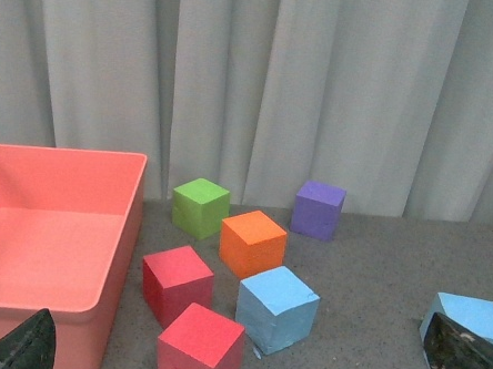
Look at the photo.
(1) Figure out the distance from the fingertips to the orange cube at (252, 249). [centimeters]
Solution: I estimate 44.1 cm.
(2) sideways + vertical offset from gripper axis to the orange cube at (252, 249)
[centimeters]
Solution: Go 6.0 cm right and 20.7 cm down.
